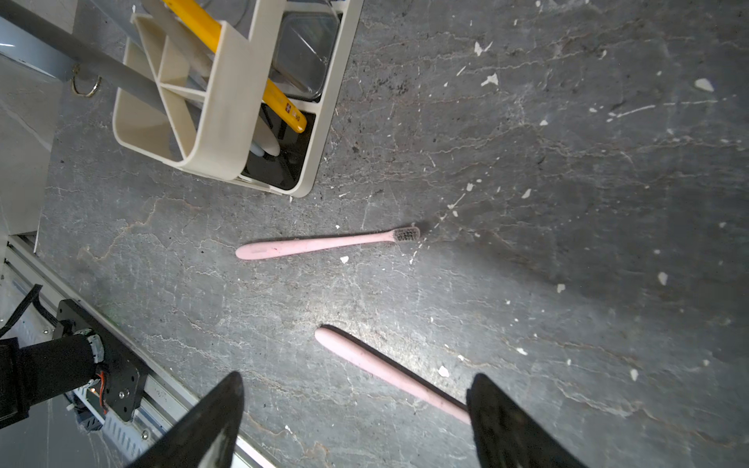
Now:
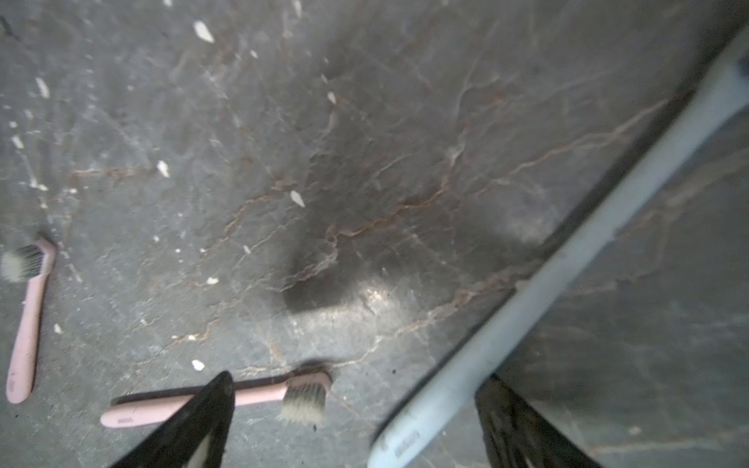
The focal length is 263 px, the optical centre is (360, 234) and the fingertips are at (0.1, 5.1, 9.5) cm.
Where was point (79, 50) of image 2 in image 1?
[575, 210]
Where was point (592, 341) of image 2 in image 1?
out of view
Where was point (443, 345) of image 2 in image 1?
out of view
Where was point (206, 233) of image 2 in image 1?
[549, 332]
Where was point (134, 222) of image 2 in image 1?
[502, 283]
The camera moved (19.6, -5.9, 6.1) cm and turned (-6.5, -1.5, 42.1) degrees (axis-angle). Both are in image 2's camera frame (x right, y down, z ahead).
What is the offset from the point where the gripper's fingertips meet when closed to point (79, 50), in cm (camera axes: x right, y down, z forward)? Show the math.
Match in image 1: (575, 210)
Lens distortion: small
Corrected for the turn = (575, 210) rotated by (6.5, 1.5, -42.1) degrees = (509, 30)
Shift in x = 509 - 79 = 430 px
Pixels from centre = 509 - 360 = 149 px
Depth = (focal length · move right - pixels from centre · move ahead) / shift = (263 · 19.6 - 149 · 6.1) / 430 = (5154.8 - 908.9) / 430 = 4245.9 / 430 = 9.9 cm
Right of the camera ≈ -10.6 cm
Down from the camera ≈ -6.5 cm
Offset = (right, down, depth) - fingertips = (-10.6, -6.5, 9.9) - (0.1, 5.1, 9.5) = (-10.7, -11.6, 0.4) cm
Between the fingers? no
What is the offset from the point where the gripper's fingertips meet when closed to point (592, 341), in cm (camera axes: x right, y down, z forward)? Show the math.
Match in image 1: out of view, so can't triangulate
Depth ≈ 8.3 cm
Right of the camera ≈ 7.3 cm
Down from the camera ≈ 3.2 cm
Offset = (right, down, depth) - fingertips = (7.3, 3.2, 8.3) - (0.1, 5.1, 9.5) = (7.2, -1.9, -1.2) cm
Between the fingers? no
